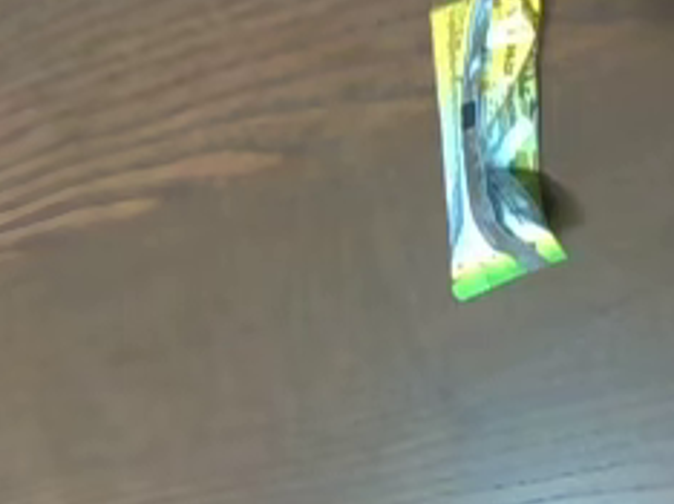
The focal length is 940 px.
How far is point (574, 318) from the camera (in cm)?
36.8
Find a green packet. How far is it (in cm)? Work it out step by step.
Location: (493, 133)
Opposite edges: (441, 139), (539, 132)
Size in the image = √((539 − 441)² + (139 − 132)²) = 98 px
Physical size ≈ 3.8 cm
Distance from the camera = focal length × physical size ÷ size in the image = 940 × 3.8 ÷ 98 = 36.4 cm
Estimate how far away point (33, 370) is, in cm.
42.7
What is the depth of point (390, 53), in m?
0.39
